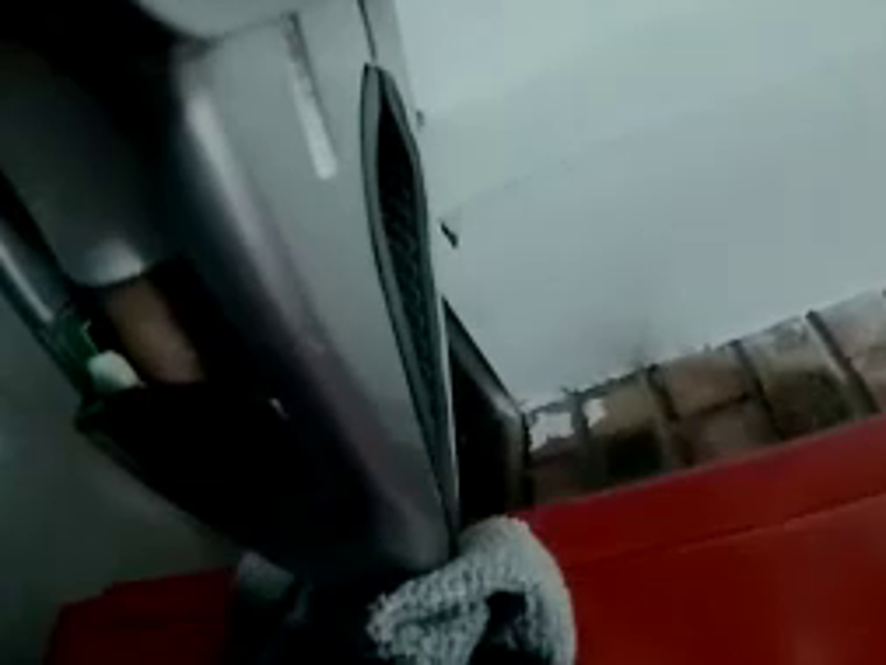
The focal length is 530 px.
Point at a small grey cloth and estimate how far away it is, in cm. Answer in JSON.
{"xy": [467, 596], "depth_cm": 7.9}
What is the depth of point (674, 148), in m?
0.267
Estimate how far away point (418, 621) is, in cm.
7.8
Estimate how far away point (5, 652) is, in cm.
17.2
